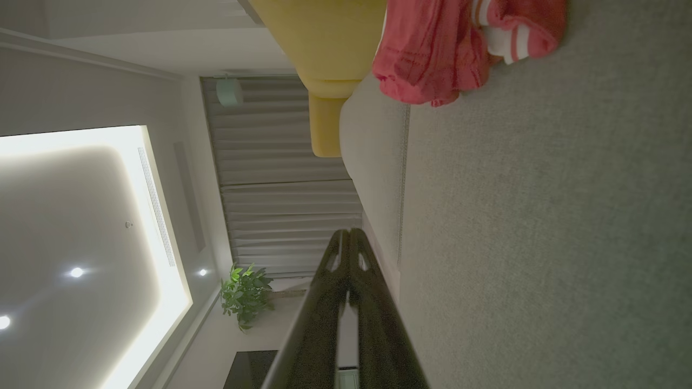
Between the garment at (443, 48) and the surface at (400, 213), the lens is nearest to the garment at (443, 48).
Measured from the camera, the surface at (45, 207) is 163.5 cm away.
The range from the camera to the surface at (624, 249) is 10.4 cm.
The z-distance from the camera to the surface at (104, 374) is 205.8 cm.
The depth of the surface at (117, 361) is 217.7 cm.
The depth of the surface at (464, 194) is 21.8 cm.
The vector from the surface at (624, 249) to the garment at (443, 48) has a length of 13.7 cm.
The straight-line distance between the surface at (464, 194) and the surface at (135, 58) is 286.9 cm.
